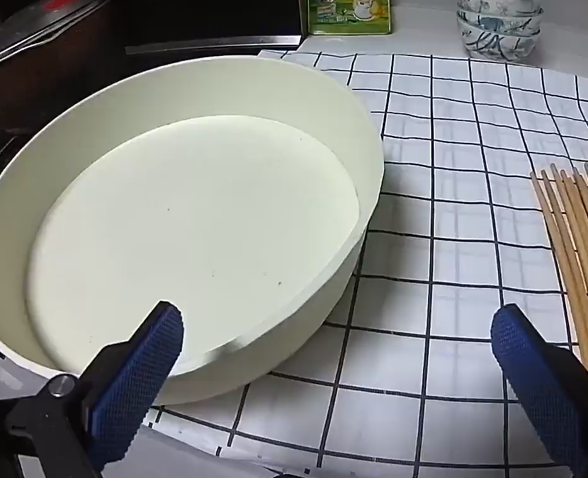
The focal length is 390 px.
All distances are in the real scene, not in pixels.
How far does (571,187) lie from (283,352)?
0.890ft

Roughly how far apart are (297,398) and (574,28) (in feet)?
2.070

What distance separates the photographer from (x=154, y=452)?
77.9 centimetres

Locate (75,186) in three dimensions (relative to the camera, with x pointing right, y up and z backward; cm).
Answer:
(-19.8, 4.2, -30.5)

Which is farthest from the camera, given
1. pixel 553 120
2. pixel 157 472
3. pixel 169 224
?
pixel 157 472

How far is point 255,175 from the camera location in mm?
286

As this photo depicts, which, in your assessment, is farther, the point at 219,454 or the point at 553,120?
the point at 553,120

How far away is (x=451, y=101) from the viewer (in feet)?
1.196

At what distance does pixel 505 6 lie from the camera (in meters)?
0.335

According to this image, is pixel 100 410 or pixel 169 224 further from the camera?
pixel 169 224

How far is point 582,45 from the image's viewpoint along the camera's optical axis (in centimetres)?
42.1

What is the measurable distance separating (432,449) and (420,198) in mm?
186

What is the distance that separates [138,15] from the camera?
1.774ft

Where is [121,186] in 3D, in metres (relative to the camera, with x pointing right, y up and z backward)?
(-0.145, 0.040, -0.297)

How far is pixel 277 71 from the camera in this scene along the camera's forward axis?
11.57 inches

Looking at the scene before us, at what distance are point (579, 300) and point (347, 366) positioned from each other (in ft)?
0.522

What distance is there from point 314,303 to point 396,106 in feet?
0.917

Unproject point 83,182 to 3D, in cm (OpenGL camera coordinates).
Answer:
(-19.0, 4.5, -30.7)

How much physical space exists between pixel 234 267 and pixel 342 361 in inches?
3.34

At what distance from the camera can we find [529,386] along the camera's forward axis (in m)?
0.075

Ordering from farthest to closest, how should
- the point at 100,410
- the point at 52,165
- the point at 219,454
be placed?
the point at 52,165, the point at 219,454, the point at 100,410

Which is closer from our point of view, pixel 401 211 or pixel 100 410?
pixel 100 410

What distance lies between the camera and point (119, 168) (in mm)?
312
